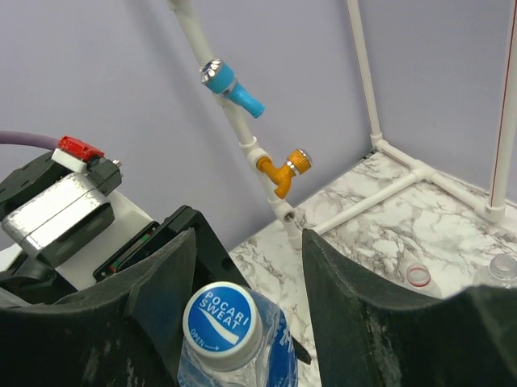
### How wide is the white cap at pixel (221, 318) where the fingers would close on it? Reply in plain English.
Edge to edge, the white cap at pixel (221, 318) spans 2.8 centimetres.

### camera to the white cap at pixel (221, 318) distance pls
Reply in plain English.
From where the picture was taken, the white cap at pixel (221, 318) is about 11.8 centimetres away.

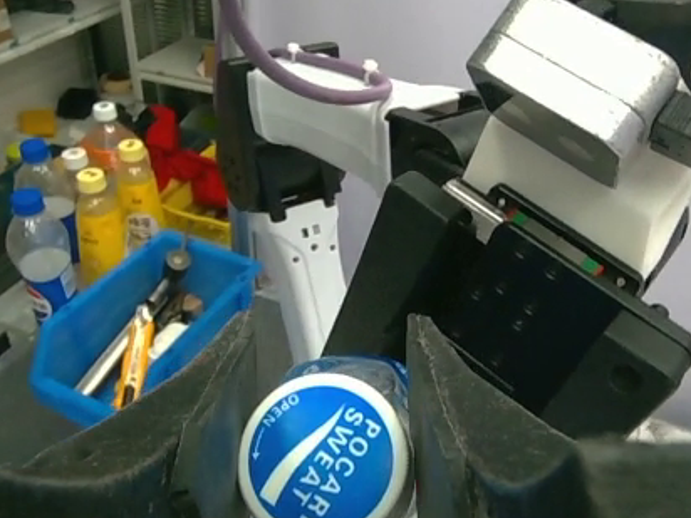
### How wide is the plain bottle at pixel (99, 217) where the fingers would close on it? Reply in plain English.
Edge to edge, the plain bottle at pixel (99, 217) spans 5.0 centimetres.

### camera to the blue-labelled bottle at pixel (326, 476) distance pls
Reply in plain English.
From where the picture was taken, the blue-labelled bottle at pixel (326, 476) is about 10.7 centimetres away.

